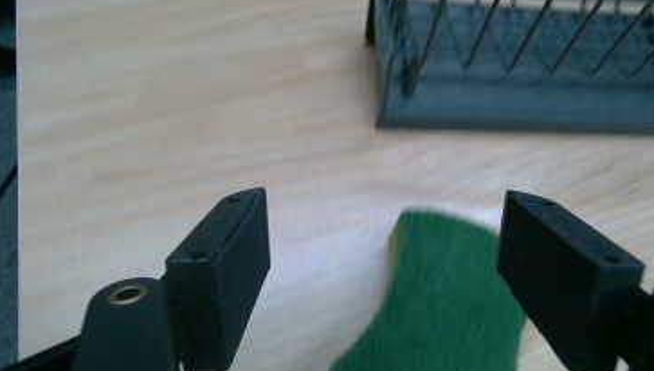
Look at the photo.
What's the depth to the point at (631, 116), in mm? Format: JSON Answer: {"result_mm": 260}
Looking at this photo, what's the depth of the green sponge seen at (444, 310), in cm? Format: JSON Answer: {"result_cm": 16.4}
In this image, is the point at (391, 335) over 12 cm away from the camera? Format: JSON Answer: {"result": true}
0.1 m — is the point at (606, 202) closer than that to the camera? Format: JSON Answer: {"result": false}
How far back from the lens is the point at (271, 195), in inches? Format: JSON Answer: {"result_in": 8.8}
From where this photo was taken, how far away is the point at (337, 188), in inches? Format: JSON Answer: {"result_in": 9.1}
